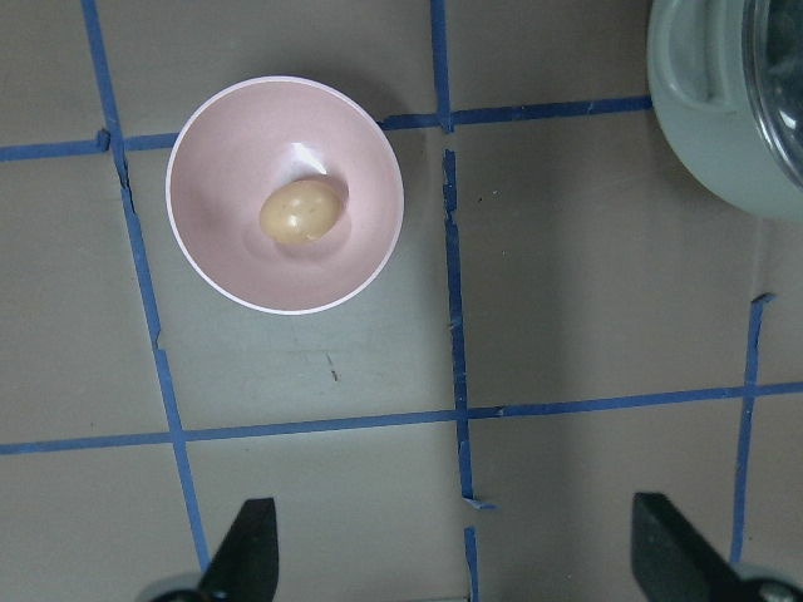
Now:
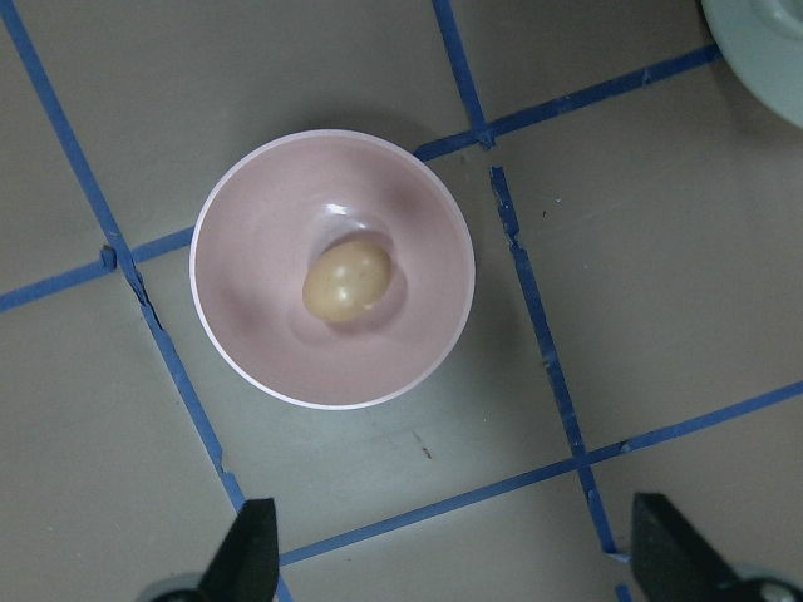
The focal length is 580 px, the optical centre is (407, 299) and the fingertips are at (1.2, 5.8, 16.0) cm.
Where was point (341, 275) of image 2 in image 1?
[296, 206]
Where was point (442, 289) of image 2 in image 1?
[376, 239]
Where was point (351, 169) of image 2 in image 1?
[324, 120]
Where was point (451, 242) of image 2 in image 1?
[390, 201]
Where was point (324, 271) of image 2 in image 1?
[282, 199]
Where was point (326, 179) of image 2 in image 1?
[302, 123]
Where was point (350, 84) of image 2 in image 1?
[345, 47]
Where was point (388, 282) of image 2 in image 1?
[334, 222]
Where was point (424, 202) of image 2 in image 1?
[377, 163]
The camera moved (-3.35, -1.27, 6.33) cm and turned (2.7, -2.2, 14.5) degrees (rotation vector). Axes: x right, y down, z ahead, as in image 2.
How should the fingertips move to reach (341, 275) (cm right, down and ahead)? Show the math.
Match in image 1: (296, 206)
Lens distortion: small
With the camera's turn undone = (296, 206) rotated by (-2.7, 2.2, -14.5) degrees = (303, 262)
Parallax in x = 303 − 341 = -38 px
Pixels from centre = 303 − 407 = -104 px
Depth = (focal length × move right − pixels from centre × move ahead) ÷ parallax = (580 × (-3.35) − (-104) × 6.33) ÷ (-38) = (-1943 − (-658.32)) ÷ (-38) = -1284.68 ÷ (-38) = 33.8 cm
Right of the camera = (x − centre x) × depth ÷ focal length = (341 − 407) × 33.8 ÷ 580 = -3.8 cm
Down from the camera = (y − centre y) × depth ÷ focal length = (275 − 299) × 33.8 ÷ 580 = -1.4 cm
Offset = (right, down, depth) − fingertips = (-3.8, -1.4, 33.8) − (1.2, 5.8, 16.0) = (-5.0, -7.2, 17.8) cm
Between the fingers? no
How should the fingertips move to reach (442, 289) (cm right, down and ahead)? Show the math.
Match in image 1: (376, 239)
Lens distortion: small
With the camera's turn undone = (376, 239) rotated by (-2.7, 2.2, -14.5) degrees = (388, 273)
Parallax in x = 388 − 442 = -54 px
Pixels from centre = 388 − 407 = -19 px
Depth = (focal length × move right − pixels from centre × move ahead) ÷ parallax = (580 × (-3.35) − (-19) × 6.33) ÷ (-54) = (-1943 − (-120.27)) ÷ (-54) = -1822.73 ÷ (-54) = 33.8 cm
Right of the camera = (x − centre x) × depth ÷ focal length = (442 − 407) × 33.8 ÷ 580 = 2.0 cm
Down from the camera = (y − centre y) × depth ÷ focal length = (289 − 299) × 33.8 ÷ 580 = -0.6 cm
Offset = (right, down, depth) − fingertips = (2.0, -0.6, 33.8) − (1.2, 5.8, 16.0) = (0.8, -6.4, 17.8) cm
Between the fingers? no
